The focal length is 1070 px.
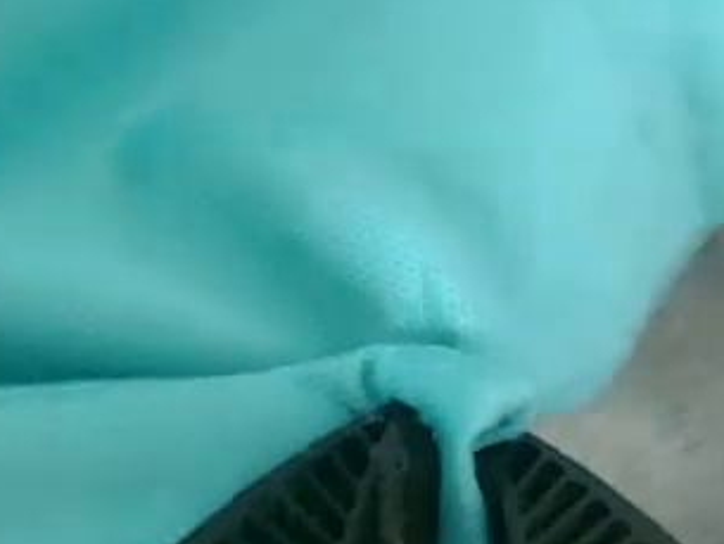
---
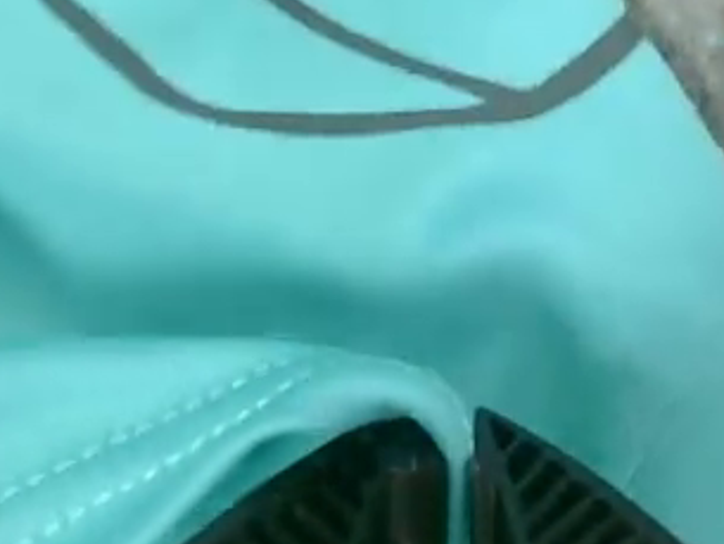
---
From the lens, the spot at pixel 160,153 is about 5.3 inches away.
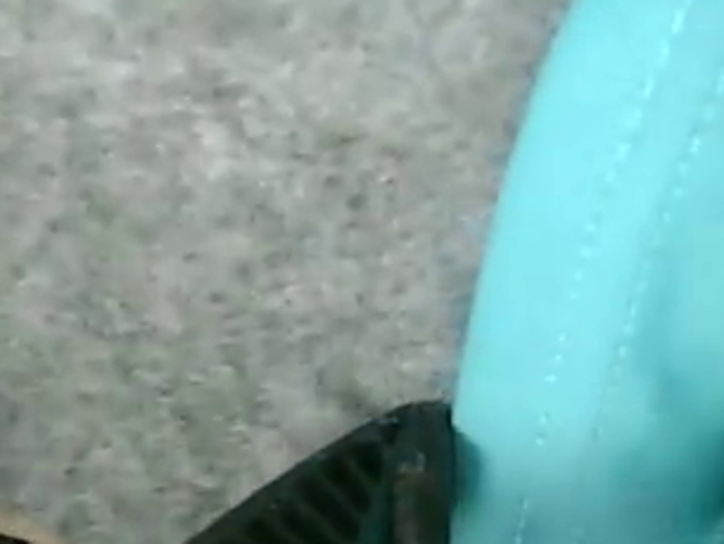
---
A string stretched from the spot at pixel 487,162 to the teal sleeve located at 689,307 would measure 1.0 inches.
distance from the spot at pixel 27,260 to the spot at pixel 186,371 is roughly 0.8 inches
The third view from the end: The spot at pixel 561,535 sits 4.2 inches from the camera.
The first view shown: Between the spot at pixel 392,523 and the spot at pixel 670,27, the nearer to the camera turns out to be the spot at pixel 392,523.
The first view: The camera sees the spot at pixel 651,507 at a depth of 10.8 inches.
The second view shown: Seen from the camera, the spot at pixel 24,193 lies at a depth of 5.3 inches.
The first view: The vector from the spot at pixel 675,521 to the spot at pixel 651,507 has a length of 0.3 inches.
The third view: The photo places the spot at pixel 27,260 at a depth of 4.5 inches.
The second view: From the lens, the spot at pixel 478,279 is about 5.4 inches away.
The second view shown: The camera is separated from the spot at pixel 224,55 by 5.5 inches.
